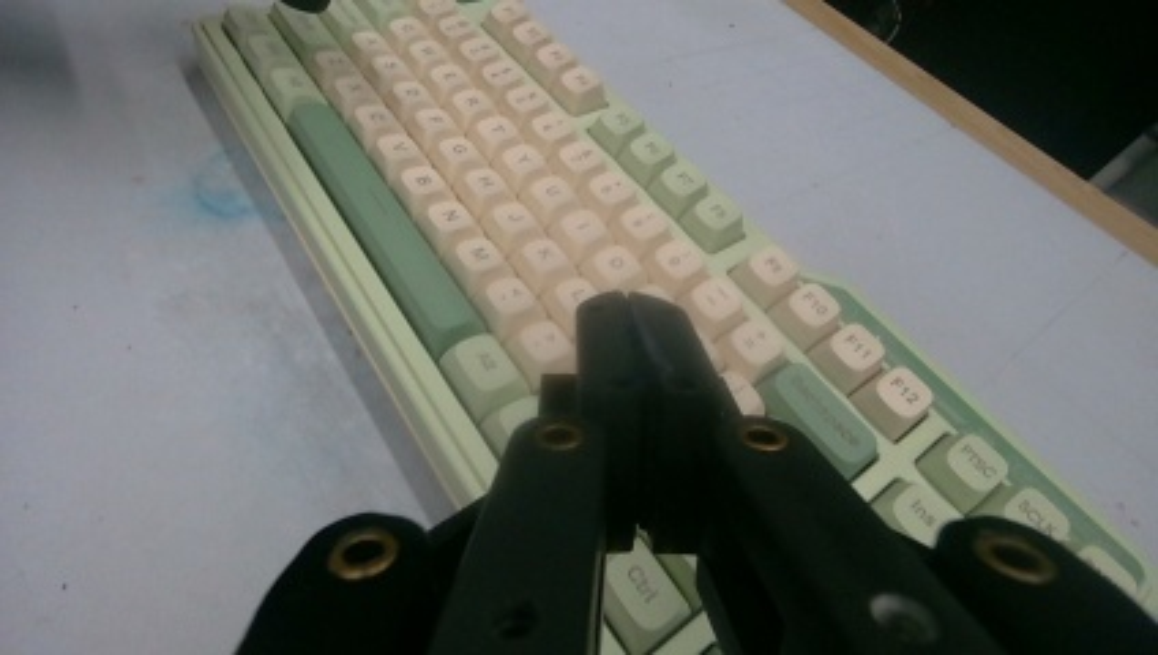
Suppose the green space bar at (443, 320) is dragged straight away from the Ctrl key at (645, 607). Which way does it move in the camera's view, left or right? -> left
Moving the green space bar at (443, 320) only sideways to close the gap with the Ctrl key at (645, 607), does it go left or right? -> right
